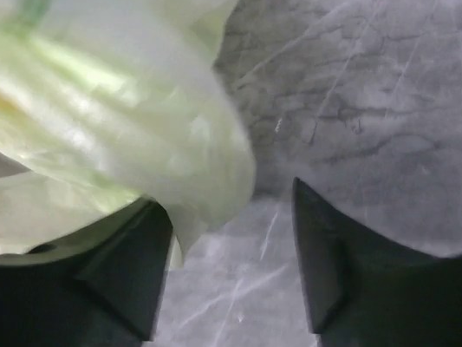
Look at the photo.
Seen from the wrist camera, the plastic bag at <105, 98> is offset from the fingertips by 0.06 metres to the left.
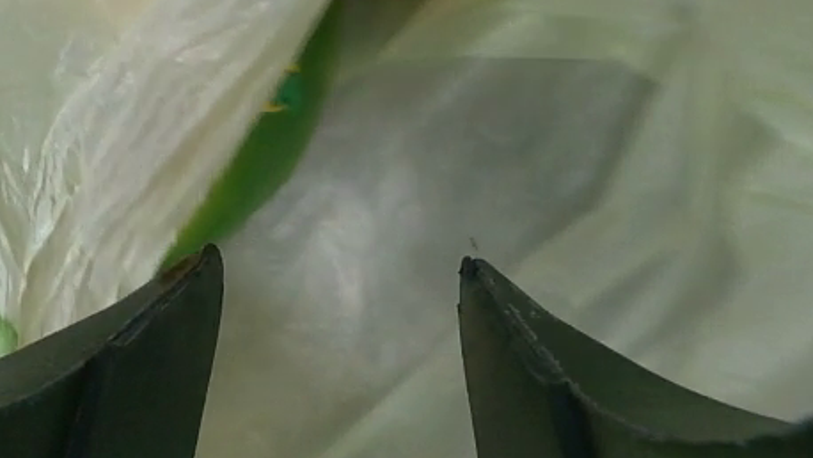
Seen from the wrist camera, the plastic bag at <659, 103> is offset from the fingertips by 0.09 metres to the right.
